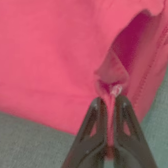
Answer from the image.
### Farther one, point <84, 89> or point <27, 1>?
point <27, 1>

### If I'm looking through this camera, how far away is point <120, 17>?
about 13.4 cm

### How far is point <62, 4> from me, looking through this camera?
about 15.8 cm

